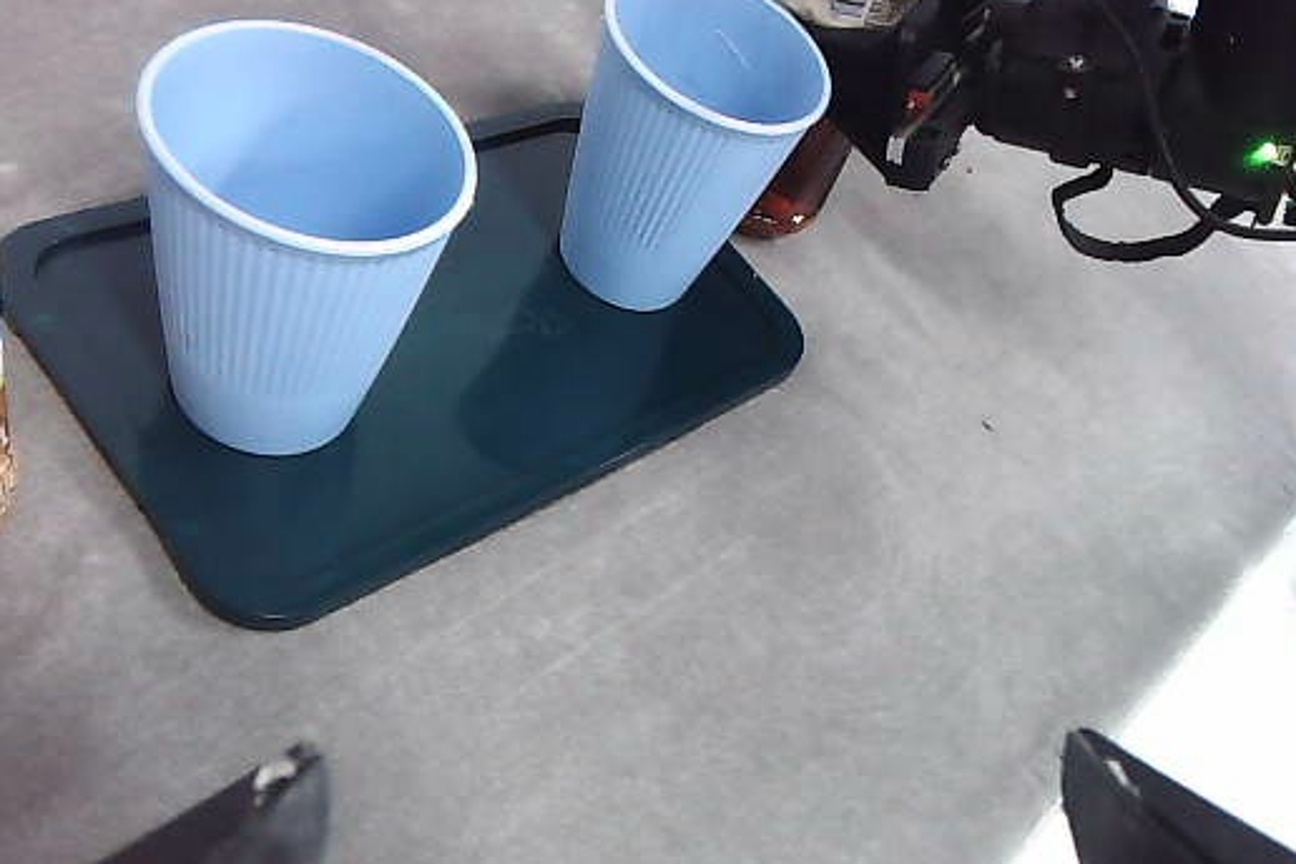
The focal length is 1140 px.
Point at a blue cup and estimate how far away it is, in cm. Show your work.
Position in the image: (310, 167)
Endpoints: (292, 22), (341, 431)
Size in the image = √((341 - 292)² + (431 - 22)²) = 412 px
Physical size ≈ 12.0 cm
Depth = focal length × physical size / size in the image = 1140 × 12.0 / 412 = 33.2 cm
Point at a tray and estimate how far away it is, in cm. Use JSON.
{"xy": [521, 388], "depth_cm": 42.1}
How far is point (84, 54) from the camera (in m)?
0.426
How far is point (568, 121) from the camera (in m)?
0.515
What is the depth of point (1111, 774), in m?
0.108
